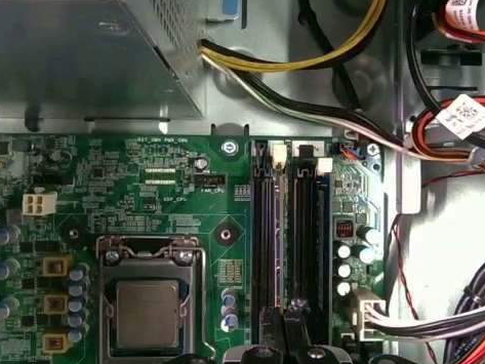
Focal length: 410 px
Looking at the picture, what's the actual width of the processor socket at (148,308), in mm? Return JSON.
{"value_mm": 31}

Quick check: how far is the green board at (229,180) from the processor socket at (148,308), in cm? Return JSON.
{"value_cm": 7.3}

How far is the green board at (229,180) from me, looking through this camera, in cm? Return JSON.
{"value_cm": 20.5}

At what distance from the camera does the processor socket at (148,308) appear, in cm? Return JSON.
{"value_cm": 19.6}

